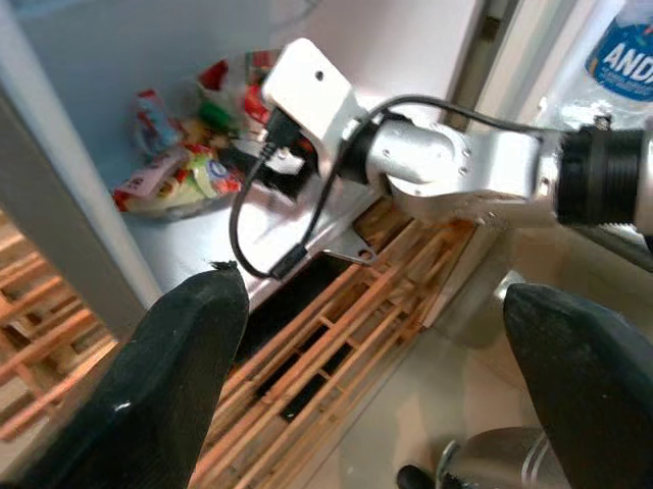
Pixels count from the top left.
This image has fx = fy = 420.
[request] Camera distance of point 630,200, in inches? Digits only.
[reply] 8.7
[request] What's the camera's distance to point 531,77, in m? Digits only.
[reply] 0.382
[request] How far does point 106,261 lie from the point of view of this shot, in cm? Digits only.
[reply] 19.2
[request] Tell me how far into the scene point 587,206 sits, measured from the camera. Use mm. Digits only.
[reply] 230
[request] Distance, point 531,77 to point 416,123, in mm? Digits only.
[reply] 177
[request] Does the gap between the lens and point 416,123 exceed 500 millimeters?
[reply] No.
